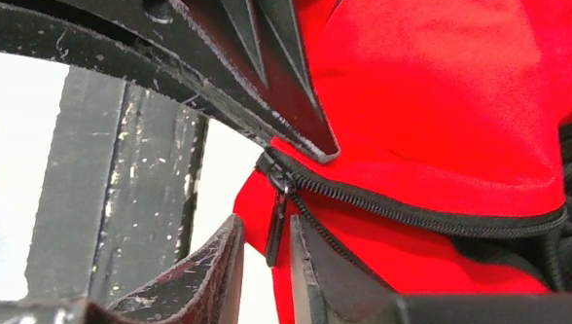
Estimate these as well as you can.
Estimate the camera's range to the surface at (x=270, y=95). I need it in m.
Roughly 0.145 m.
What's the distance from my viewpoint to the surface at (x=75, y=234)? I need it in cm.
Approximately 30.0 cm.
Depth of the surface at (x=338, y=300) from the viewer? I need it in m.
About 0.075 m from the camera.
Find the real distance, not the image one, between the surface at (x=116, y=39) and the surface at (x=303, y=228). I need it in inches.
That's roughly 3.2 in.
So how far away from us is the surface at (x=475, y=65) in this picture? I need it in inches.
The surface at (x=475, y=65) sits about 7.0 in away.
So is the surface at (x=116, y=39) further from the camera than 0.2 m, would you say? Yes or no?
no
